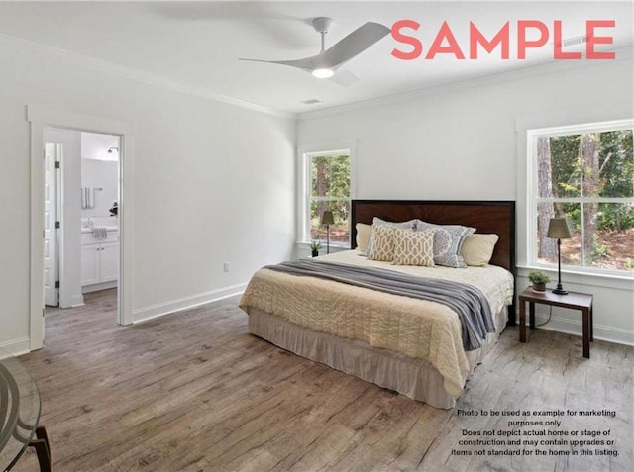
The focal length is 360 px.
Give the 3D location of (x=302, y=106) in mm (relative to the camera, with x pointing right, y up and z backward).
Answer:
(-211, 1903, -5270)

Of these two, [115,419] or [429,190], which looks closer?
[115,419]

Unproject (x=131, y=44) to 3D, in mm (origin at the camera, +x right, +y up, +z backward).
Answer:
(-1621, 1677, -3135)

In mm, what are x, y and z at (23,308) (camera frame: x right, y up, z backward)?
(-2596, -639, -3176)

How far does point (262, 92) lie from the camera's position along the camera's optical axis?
456 cm

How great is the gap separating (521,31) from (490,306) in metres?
2.26

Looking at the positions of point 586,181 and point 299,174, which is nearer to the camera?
point 586,181

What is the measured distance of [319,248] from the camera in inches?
223

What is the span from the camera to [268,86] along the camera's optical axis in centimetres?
433

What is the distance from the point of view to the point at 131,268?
3895 mm

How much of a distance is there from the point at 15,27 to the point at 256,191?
9.99 feet

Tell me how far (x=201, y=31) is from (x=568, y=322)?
14.2 ft

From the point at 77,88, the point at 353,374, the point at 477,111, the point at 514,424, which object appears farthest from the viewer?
the point at 477,111

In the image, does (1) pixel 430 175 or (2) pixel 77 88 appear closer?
(2) pixel 77 88

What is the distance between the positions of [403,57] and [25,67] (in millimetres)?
3388

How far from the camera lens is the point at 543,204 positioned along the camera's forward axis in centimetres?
381

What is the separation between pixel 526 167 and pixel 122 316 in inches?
181

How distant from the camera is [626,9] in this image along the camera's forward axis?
2604mm

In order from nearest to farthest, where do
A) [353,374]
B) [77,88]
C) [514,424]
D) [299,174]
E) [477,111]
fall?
[514,424], [353,374], [77,88], [477,111], [299,174]

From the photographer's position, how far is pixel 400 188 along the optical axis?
4.75m

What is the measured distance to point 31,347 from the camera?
320 centimetres

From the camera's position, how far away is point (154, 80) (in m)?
3.96

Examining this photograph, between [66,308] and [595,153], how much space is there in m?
6.25
